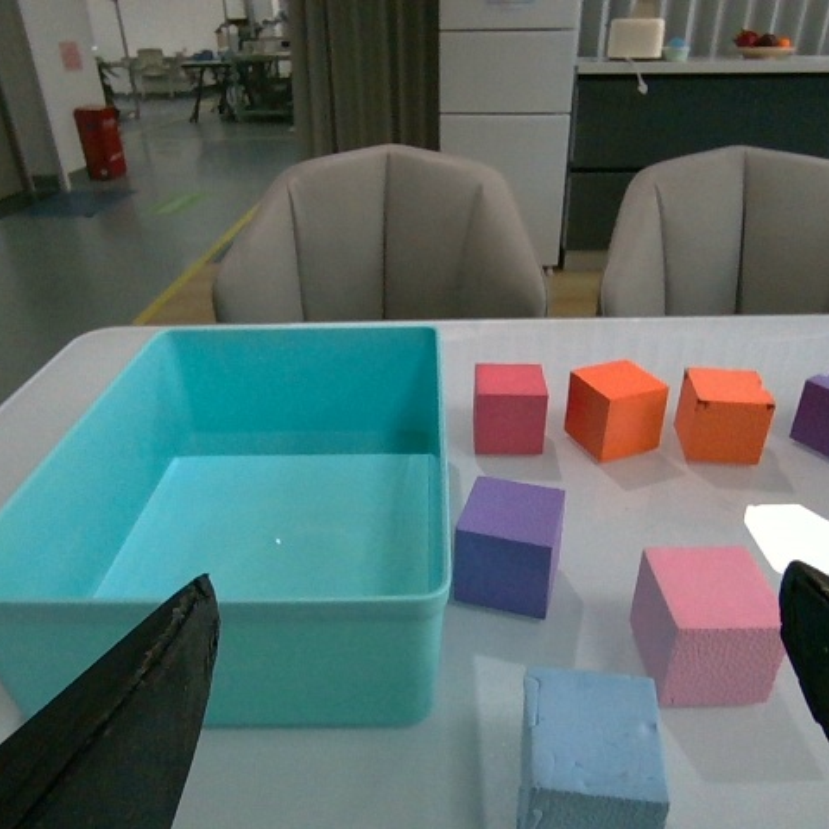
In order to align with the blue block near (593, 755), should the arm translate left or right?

right

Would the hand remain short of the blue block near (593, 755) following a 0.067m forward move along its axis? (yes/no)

Yes

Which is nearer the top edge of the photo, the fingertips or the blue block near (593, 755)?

The fingertips

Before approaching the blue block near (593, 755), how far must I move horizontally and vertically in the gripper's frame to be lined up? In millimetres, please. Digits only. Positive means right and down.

[+64, +190]

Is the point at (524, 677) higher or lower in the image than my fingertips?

Lower

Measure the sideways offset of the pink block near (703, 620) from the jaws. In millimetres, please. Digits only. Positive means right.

+135

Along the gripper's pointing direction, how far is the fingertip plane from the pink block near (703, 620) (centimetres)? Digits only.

17.1

